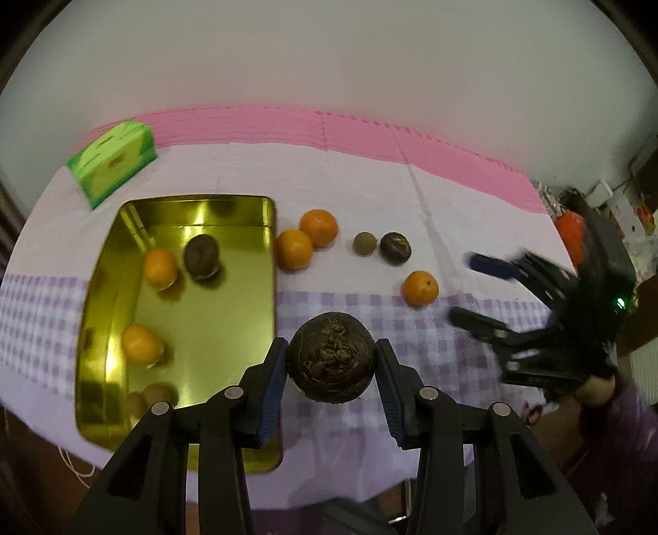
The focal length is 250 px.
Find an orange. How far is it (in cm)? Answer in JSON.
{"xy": [318, 223], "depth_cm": 25.0}
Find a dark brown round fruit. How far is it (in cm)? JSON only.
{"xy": [330, 363], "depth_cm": 10.0}
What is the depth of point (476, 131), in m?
0.457
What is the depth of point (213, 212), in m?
0.235
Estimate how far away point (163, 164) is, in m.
0.286
